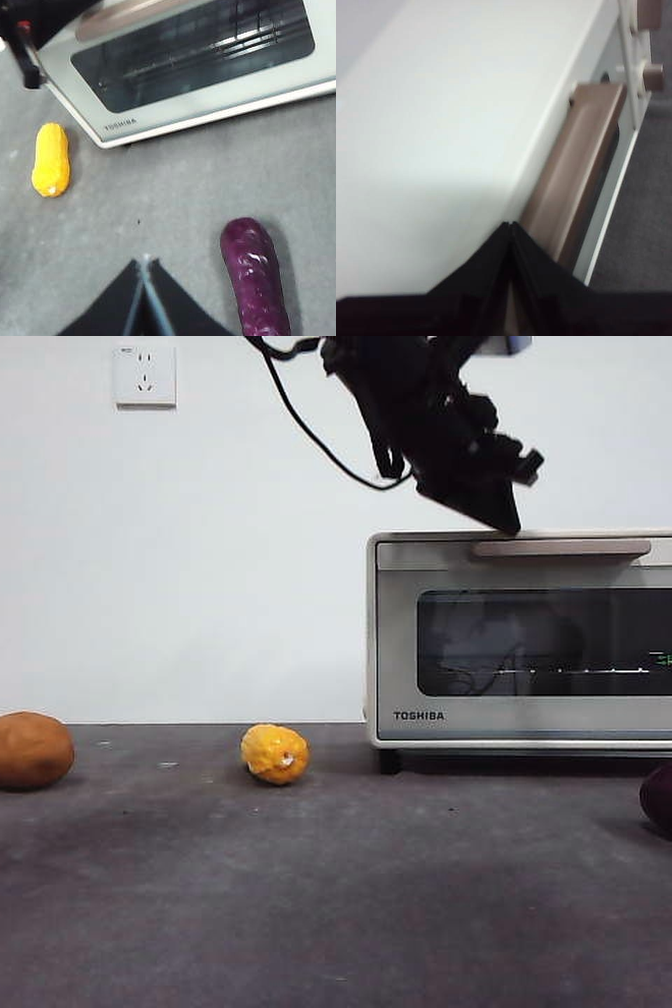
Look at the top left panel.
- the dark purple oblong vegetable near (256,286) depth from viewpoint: 34 cm
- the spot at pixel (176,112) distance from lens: 50 cm
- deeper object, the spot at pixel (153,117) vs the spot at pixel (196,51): the spot at pixel (153,117)
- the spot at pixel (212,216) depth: 45 cm
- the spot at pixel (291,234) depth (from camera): 40 cm
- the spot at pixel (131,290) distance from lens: 11 cm
